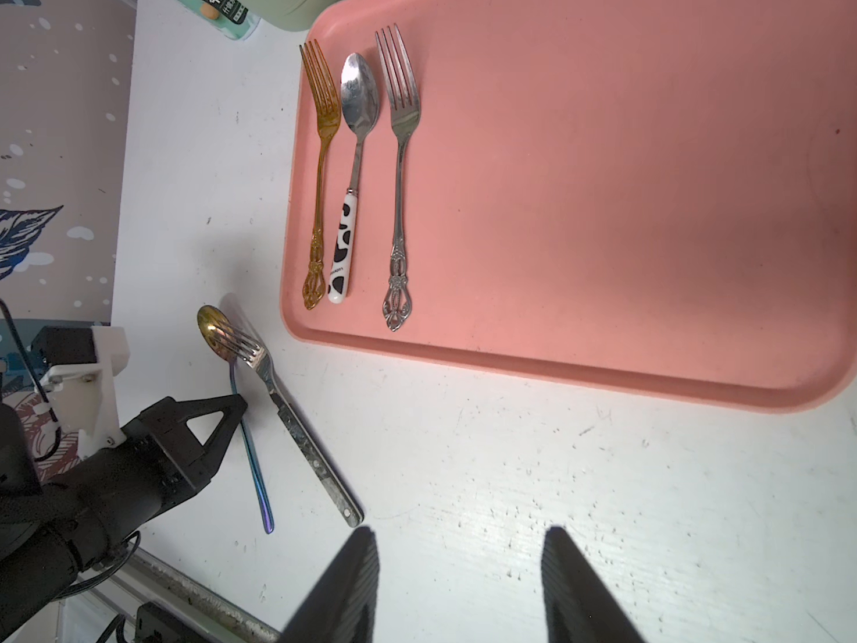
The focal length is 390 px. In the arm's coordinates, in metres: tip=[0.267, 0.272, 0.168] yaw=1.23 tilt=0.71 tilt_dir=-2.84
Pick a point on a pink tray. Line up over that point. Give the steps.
Pink tray: at (643, 159)
Going straight down, the gripper lands at: (579, 437)
Offset right in the picture ≈ 0.039 m
Offset up in the picture ≈ 0.153 m
Picture right, in the arm's axes = (cos(yaw), sin(yaw)) = (cos(1.23), sin(1.23)) = (0.334, 0.942)
Picture up, in the arm's axes = (-sin(yaw), cos(yaw)) = (-0.942, 0.334)
Move = offset right × picture right + offset up × picture up = 0.039 × (0.334, 0.942) + 0.153 × (-0.942, 0.334) = (-0.131, 0.088) m
New position = tip + move = (0.267, 0.272) + (-0.131, 0.088) = (0.136, 0.360) m
Distance to move = √((-0.131)² + 0.088²) = 0.158 m
Lined up to begin with (within 0.02 m)? 0.158 ≥ 0.02, so no
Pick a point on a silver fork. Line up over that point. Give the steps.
Silver fork: at (395, 60)
Going straight down, the gripper lands at: (579, 437)
Offset right in the picture ≈ -0.131 m
Offset up in the picture ≈ 0.258 m
Picture right, in the arm's axes = (cos(yaw), sin(yaw)) = (cos(1.23), sin(1.23)) = (0.334, 0.942)
Picture up, in the arm's axes = (-sin(yaw), cos(yaw)) = (-0.942, 0.334)
Move = offset right × picture right + offset up × picture up = -0.131 × (0.334, 0.942) + 0.258 × (-0.942, 0.334) = (-0.287, -0.037) m
New position = tip + move = (0.267, 0.272) + (-0.287, -0.037) = (-0.020, 0.235) m
Distance to move = √((-0.287)² + (-0.037)²) = 0.289 m
Lined up to begin with (within 0.02 m)? 0.289 ≥ 0.02, so no
